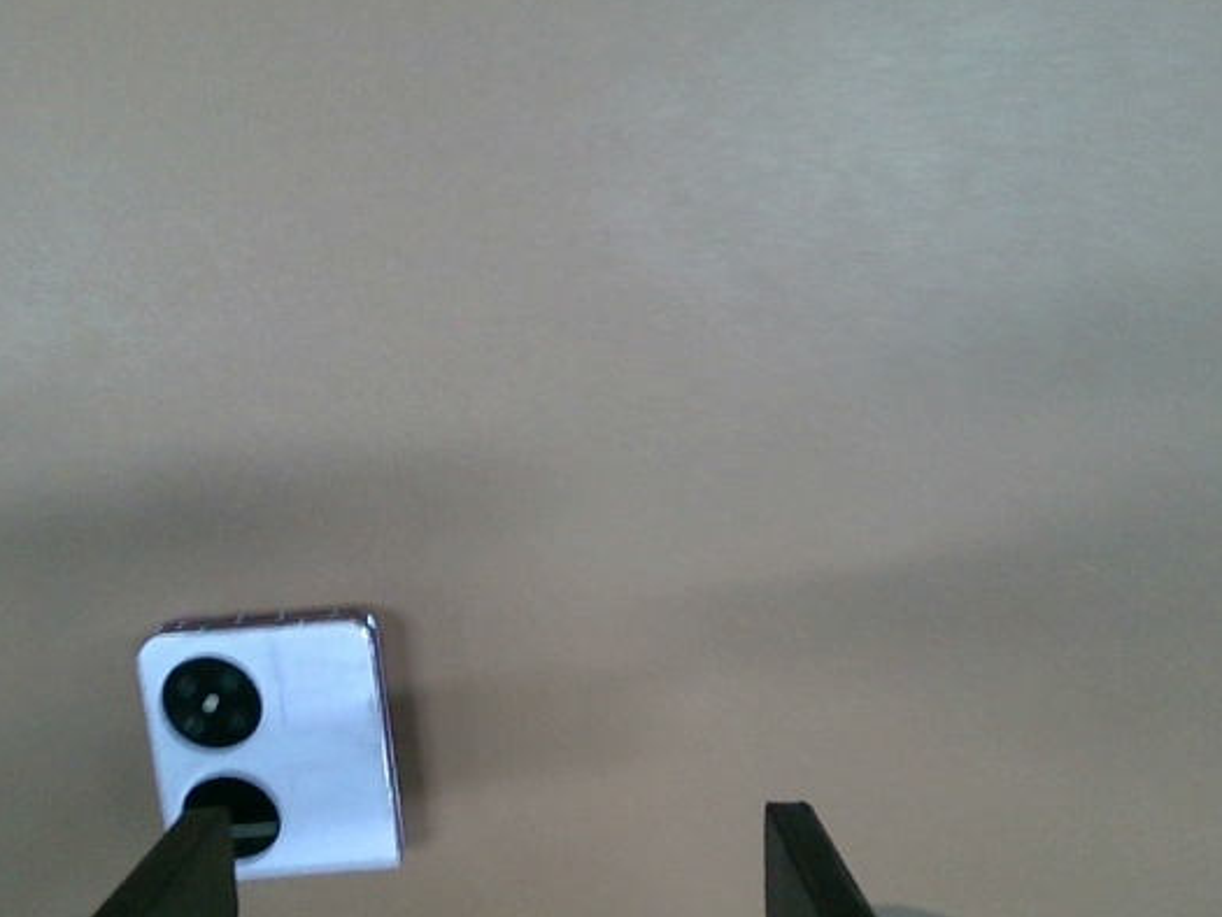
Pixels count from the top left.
10 centimetres of clearance, enough for the phone @ (271, 741)? Format: JSON
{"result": true}
